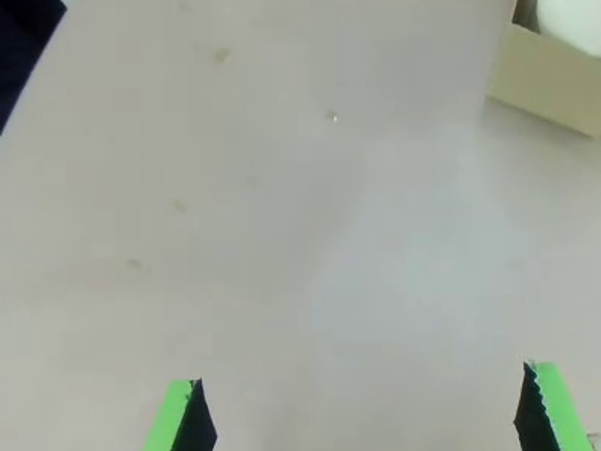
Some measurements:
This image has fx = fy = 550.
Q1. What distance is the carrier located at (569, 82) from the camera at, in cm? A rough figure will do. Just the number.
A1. 29

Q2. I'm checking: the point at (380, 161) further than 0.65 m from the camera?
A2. no

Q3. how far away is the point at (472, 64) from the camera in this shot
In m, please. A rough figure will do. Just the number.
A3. 0.36

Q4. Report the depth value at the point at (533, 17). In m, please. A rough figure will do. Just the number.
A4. 0.28

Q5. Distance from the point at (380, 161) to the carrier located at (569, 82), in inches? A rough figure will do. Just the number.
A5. 5

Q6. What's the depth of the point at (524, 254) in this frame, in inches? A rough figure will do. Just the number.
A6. 13

